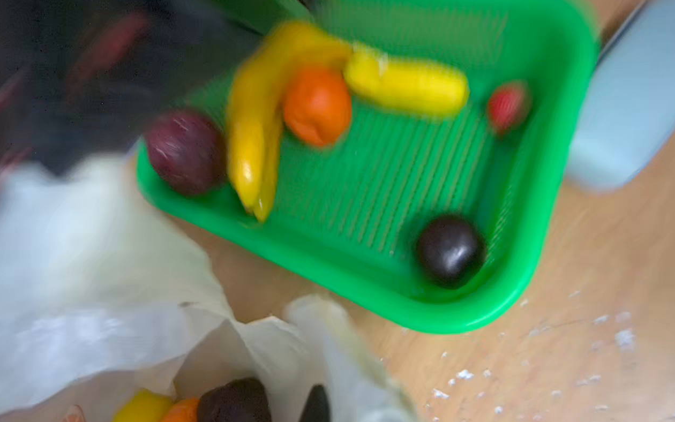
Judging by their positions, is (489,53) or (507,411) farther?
(489,53)

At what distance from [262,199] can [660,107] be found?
338 millimetres

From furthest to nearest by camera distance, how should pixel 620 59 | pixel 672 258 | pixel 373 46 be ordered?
pixel 373 46 > pixel 620 59 > pixel 672 258

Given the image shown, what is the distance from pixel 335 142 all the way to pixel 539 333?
0.25 metres

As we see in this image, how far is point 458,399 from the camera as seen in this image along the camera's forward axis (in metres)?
0.29

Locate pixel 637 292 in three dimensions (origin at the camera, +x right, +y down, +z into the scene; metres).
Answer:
(0.225, 0.057, 0.271)

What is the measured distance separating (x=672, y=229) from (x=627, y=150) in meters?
0.07

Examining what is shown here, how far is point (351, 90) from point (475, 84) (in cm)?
13.2

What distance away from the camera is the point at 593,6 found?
35.0 centimetres

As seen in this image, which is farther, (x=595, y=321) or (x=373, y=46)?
(x=373, y=46)

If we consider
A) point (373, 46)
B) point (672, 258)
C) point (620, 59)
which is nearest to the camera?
point (672, 258)

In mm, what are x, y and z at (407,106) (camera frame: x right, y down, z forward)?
(71, -98, 356)

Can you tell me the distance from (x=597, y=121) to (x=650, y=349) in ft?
0.53

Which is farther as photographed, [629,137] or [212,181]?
[212,181]

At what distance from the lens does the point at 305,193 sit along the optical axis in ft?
1.28

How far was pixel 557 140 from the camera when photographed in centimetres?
22.9

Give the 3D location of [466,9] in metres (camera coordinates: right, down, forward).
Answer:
(0.109, -0.159, 0.299)

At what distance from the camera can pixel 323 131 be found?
1.197ft

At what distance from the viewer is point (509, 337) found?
291mm

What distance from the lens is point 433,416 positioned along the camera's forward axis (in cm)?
29.3

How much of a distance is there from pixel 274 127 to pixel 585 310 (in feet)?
1.00

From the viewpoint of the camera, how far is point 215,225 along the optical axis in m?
0.30

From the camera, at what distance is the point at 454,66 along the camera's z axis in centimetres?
35.9
